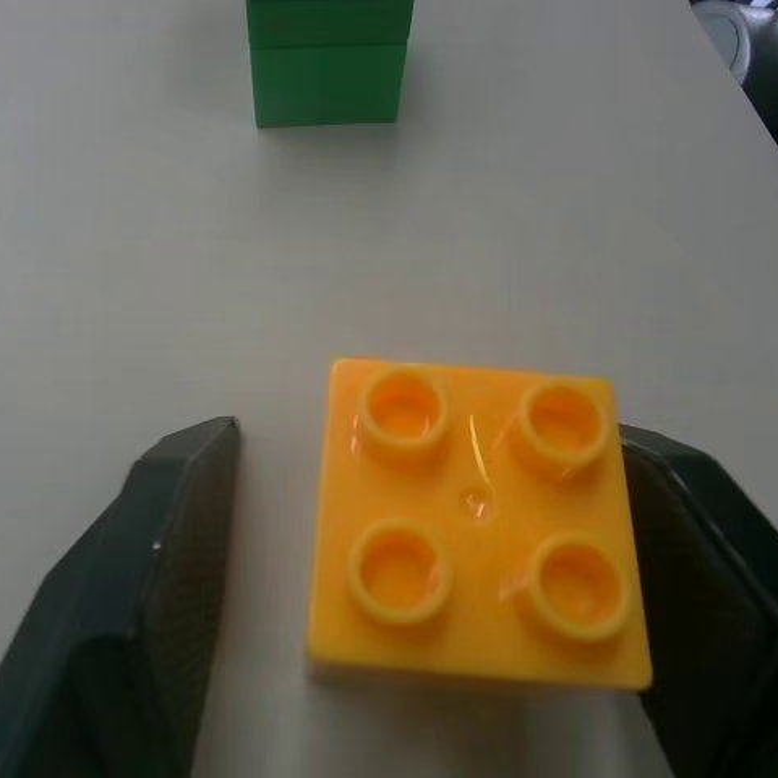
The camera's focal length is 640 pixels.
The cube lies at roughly 3 inches from the camera.
